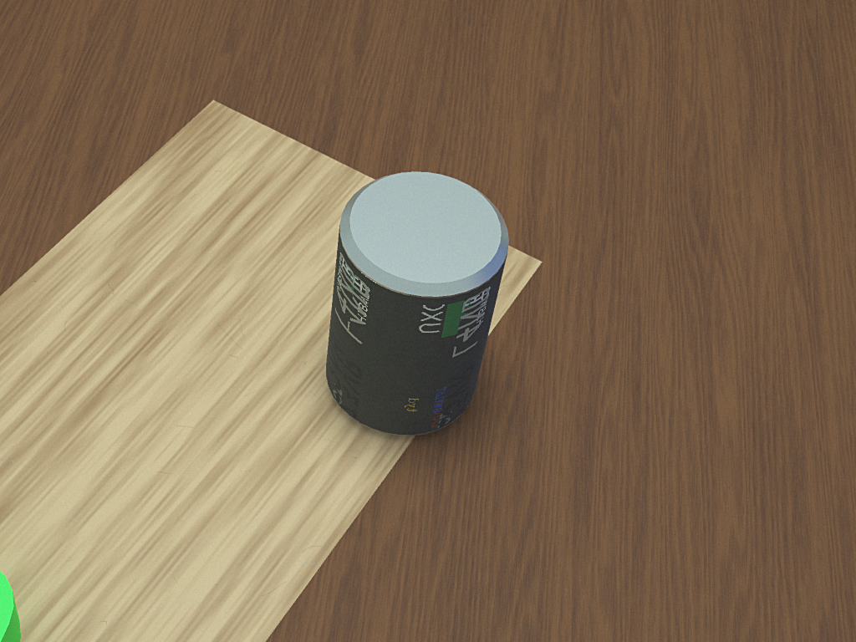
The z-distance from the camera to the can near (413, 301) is 0.583 metres.
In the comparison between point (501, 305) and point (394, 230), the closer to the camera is point (394, 230).
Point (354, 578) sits 0.612 metres from the camera.
